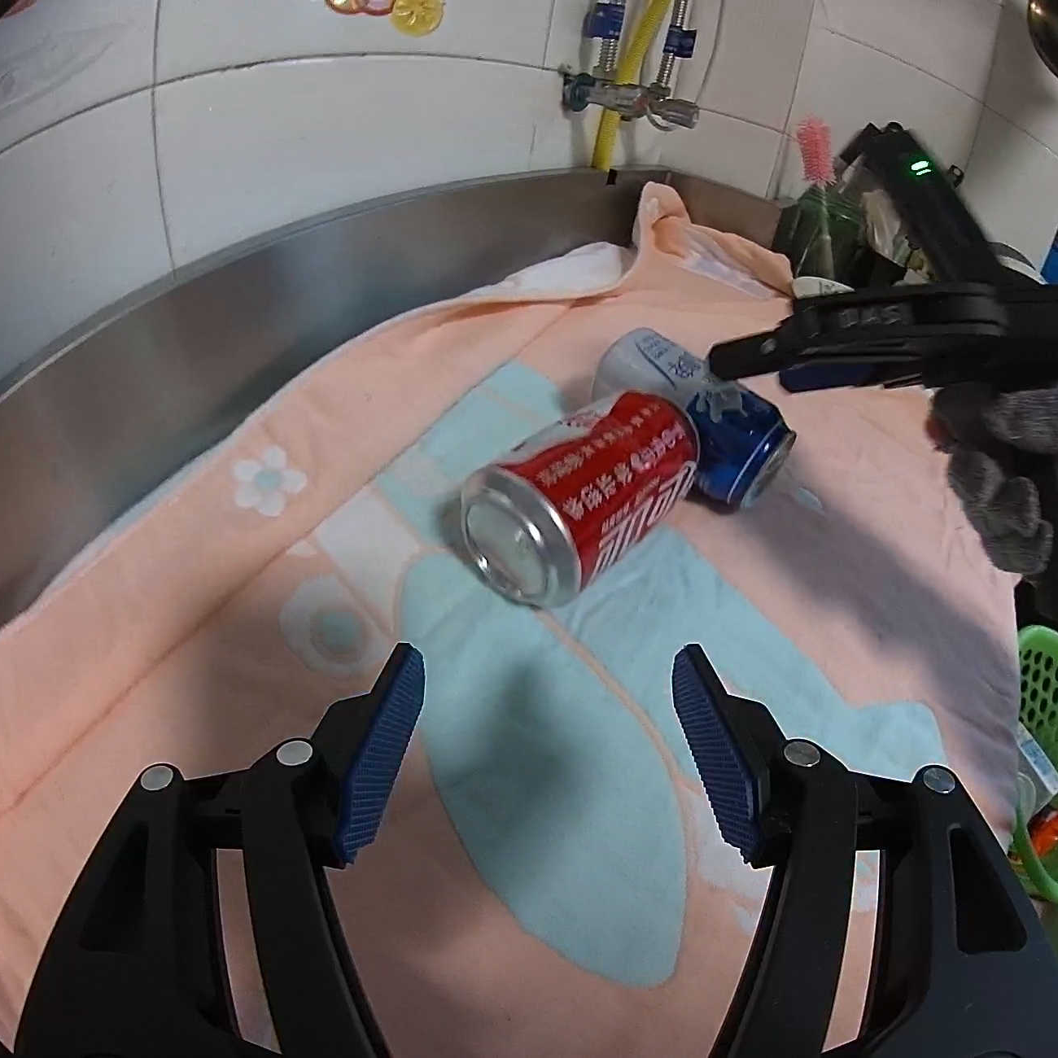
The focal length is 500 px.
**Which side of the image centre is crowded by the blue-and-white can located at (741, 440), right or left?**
Right

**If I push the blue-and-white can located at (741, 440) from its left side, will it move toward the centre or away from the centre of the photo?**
Away from the centre

